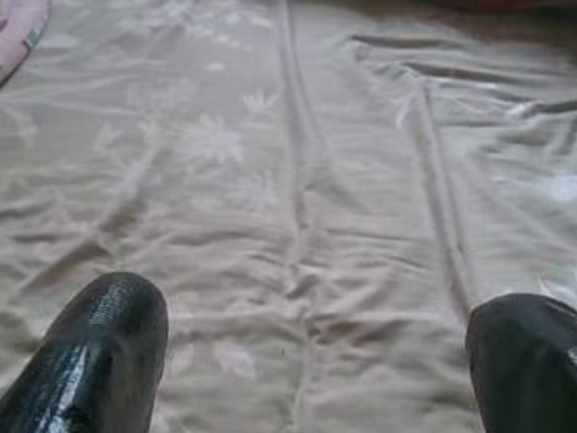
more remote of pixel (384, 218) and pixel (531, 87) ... Pixel (531, 87)
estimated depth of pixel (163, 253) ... 55.8 cm
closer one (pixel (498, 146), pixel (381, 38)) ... Pixel (498, 146)
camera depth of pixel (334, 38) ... 90.7 cm
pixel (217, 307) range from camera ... 51.4 cm
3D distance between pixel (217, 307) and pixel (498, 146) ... 40.2 cm
